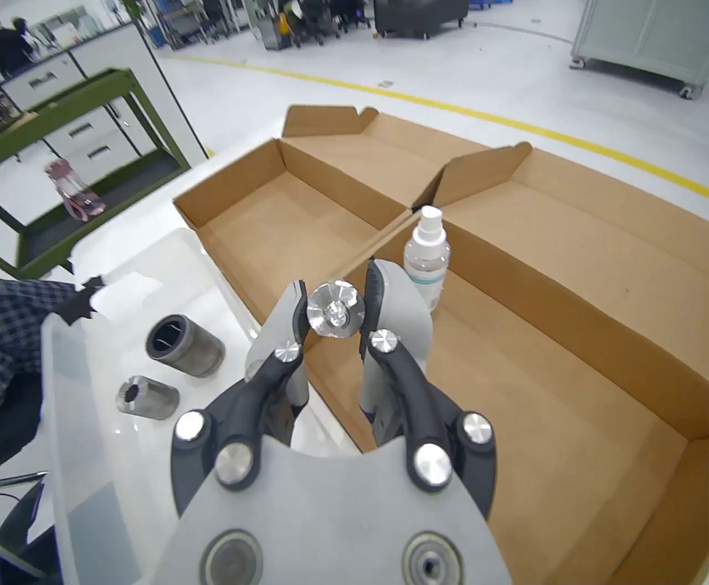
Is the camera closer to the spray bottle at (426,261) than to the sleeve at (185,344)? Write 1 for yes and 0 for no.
1

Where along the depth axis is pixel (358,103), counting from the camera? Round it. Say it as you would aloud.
two hundred eight centimetres

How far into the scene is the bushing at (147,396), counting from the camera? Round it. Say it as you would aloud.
twenty-six centimetres

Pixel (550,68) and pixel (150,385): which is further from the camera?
pixel (550,68)

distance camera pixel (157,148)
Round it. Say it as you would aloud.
one hundred twelve centimetres

